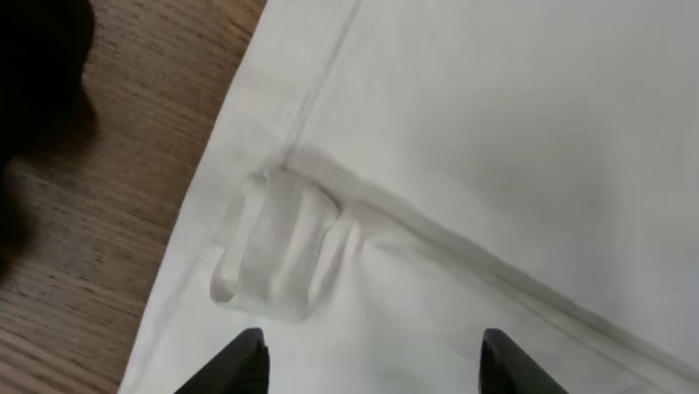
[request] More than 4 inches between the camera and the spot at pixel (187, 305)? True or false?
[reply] True.
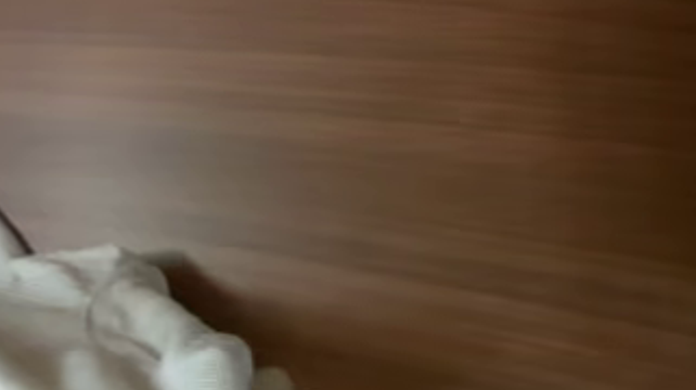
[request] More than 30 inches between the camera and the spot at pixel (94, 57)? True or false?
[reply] False.
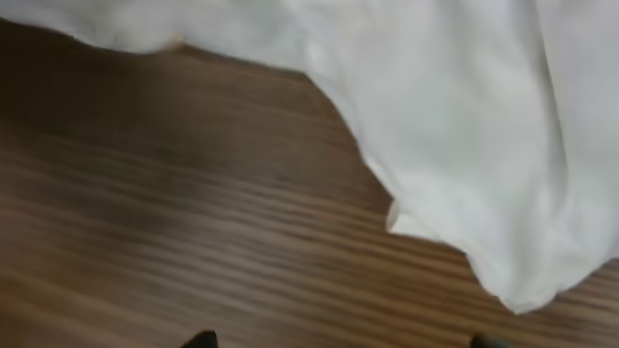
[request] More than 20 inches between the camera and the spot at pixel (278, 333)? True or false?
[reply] False.
